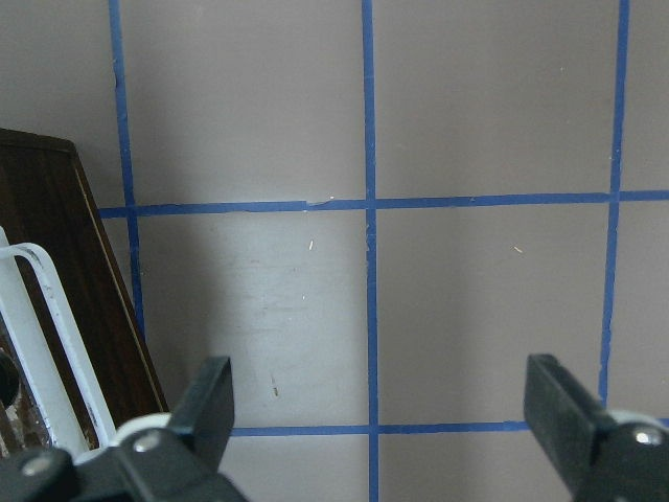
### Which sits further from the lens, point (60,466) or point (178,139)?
point (178,139)

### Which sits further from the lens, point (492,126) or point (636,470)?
point (492,126)

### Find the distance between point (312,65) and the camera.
18.1 inches

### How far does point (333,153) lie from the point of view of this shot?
18.5 inches

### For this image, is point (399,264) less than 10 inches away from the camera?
no

